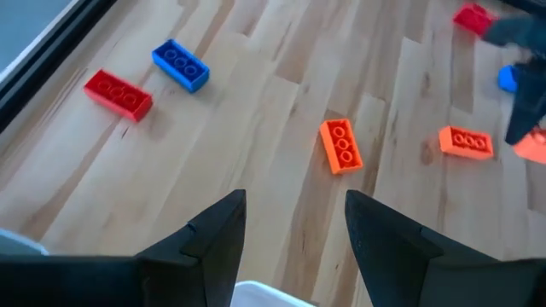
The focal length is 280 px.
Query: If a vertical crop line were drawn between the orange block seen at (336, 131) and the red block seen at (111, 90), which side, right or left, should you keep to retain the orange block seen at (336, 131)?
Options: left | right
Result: right
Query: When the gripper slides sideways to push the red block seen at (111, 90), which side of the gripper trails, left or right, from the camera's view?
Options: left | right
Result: right
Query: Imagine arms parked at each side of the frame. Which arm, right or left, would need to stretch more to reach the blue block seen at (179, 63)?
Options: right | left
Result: right
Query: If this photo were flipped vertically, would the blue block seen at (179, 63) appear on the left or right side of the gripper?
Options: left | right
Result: left
